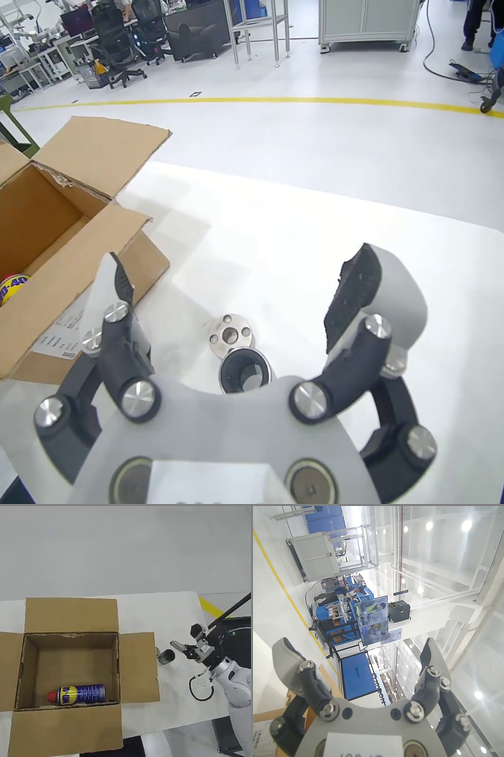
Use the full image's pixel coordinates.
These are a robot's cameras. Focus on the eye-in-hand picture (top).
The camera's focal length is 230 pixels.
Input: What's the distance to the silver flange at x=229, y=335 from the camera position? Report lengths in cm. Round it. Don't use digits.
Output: thirty centimetres
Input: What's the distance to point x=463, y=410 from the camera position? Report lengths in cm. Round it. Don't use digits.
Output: twenty-three centimetres
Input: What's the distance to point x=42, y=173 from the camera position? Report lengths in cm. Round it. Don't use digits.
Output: forty centimetres
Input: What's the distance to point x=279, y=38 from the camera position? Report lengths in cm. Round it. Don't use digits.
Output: three hundred twenty centimetres
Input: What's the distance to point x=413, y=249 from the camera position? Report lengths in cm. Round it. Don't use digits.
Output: thirty-four centimetres
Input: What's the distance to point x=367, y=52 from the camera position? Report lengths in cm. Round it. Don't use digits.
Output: two hundred thirty-three centimetres
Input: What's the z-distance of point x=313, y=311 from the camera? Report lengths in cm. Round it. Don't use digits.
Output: thirty-two centimetres
